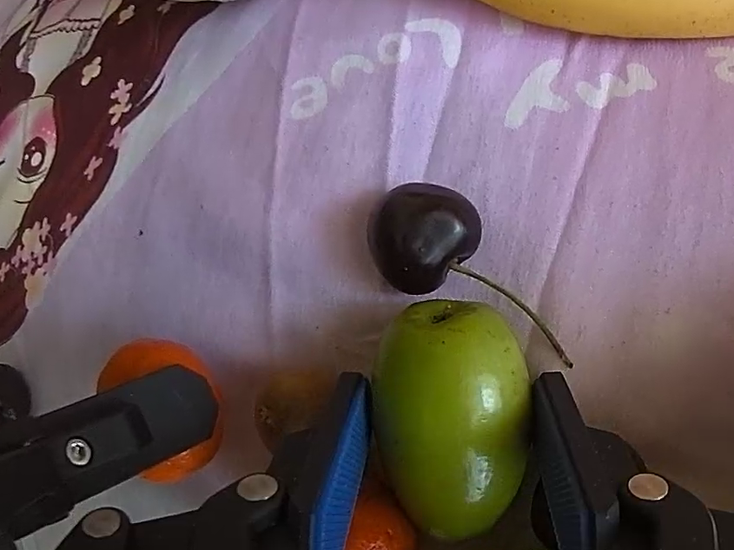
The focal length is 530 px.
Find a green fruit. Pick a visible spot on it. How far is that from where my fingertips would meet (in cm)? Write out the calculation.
Where the fingertips would meet: at (450, 394), depth ≈ 12.9 cm
Green fruit: at (452, 396), depth ≈ 10.3 cm
Ahead = object depth - fingertip depth = 10.3 - 12.9 = -2.6 cm
Right of the fingertips ≈ 0.0 cm
Down from the fingertips ≈ -0.7 cm
Distance = sqrt(ahead^2 + right^2 + down^2) = sqrt((-2.6)^2 + 0.0^2 + (-0.7)^2) = 2.7 cm
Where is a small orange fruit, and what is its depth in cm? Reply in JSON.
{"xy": [380, 546], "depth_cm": 10.4}
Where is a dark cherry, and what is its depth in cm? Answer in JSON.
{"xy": [424, 228], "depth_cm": 12.5}
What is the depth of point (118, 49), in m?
0.19
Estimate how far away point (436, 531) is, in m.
0.11
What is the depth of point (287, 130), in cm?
15.5
